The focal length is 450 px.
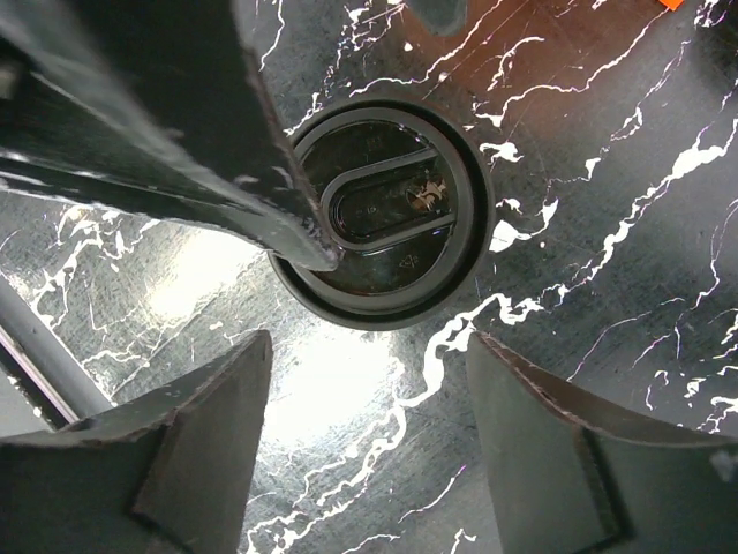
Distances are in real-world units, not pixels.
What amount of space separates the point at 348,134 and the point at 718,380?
24.1cm

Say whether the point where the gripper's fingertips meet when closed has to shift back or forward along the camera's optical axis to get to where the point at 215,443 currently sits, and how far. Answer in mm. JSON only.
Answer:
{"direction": "back", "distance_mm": 54}

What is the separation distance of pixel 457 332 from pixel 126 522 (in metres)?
0.217

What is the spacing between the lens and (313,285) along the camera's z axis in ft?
0.539

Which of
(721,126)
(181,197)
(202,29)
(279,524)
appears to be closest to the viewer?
(202,29)

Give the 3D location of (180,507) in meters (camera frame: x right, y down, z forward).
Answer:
(-0.034, 0.040, 0.079)

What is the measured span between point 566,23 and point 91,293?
1.087 feet

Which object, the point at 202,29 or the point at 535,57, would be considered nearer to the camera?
the point at 202,29

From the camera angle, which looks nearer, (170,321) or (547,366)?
(547,366)

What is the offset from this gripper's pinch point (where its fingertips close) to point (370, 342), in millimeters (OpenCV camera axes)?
(0, 17, 121)

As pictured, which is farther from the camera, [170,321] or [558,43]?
[170,321]

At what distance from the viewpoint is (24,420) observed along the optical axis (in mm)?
301

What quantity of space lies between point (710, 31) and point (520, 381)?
10.12 inches

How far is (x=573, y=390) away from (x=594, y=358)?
0.598ft

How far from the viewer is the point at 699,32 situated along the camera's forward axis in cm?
24.0

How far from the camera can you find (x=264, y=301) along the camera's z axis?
0.911 ft

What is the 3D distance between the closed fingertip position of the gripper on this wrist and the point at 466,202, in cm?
5.8

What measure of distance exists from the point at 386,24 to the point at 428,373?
8.07 inches

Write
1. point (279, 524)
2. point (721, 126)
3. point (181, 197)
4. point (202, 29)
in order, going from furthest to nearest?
point (279, 524) → point (721, 126) → point (181, 197) → point (202, 29)

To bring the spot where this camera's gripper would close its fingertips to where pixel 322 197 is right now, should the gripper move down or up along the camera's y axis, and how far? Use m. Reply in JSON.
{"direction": "up", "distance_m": 0.049}

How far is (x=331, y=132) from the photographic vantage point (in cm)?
16.2

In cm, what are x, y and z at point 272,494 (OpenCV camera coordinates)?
(-6.4, 13.4, 28.3)

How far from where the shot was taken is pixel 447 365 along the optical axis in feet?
0.870

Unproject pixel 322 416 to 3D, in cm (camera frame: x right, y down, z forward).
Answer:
(-3.1, 8.2, 27.6)

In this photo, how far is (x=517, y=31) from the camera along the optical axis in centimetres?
25.2

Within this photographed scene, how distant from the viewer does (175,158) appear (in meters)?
0.053

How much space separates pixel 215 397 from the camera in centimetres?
9.5
